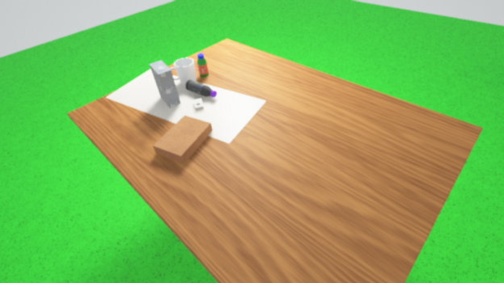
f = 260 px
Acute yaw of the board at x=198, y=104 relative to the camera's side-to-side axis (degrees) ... 73
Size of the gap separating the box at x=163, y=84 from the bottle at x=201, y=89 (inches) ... 2
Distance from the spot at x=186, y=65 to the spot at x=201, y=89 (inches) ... 8
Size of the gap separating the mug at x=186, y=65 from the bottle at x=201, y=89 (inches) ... 1
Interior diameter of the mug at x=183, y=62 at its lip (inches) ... 3
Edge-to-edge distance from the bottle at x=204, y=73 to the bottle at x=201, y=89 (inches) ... 4
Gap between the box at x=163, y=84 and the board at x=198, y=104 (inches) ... 2
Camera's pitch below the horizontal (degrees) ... 44
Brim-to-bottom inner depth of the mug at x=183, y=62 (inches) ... 4
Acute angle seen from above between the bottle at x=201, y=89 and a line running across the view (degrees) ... 34
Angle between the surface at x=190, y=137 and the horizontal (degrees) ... 1
